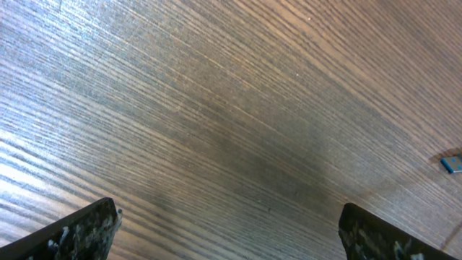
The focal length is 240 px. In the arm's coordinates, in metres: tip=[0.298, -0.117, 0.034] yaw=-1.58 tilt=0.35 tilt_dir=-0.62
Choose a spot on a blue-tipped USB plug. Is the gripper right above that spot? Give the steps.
Blue-tipped USB plug: pixel (451, 162)
Spot straight below the gripper: (213, 173)
Offset right in the image ≈ 0.181 m
Offset up in the image ≈ -0.003 m
Image right, in the arm's axes = (cos(yaw), sin(yaw)) = (cos(-1.58), sin(-1.58)) = (-0.009, -1.000)
Image up, in the arm's axes = (-sin(yaw), cos(yaw)) = (1.000, -0.009)
Move = offset right × image right + offset up × image up = 0.181 × (-0.009, -1.000) + (-0.003) × (1.000, -0.009) = (-0.005, -0.181) m
Goal = tip + move = (0.298, -0.117) + (-0.005, -0.181) = (0.293, -0.298) m
Length of the move = √((-0.005)² + (-0.181)²) = 0.181 m
Lined up (within 0.02 m)? 0.181 ≥ 0.02, so no
